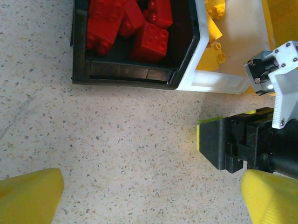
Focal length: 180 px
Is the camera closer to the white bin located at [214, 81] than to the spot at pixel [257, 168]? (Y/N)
N
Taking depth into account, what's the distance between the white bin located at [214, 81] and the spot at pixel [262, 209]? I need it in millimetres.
186 millimetres
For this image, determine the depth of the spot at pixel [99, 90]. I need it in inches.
8.3 inches
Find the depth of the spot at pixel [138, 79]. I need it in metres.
0.195 metres
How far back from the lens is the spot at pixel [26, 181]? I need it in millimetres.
75 millimetres
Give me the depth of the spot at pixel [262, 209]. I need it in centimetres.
7.6 centimetres
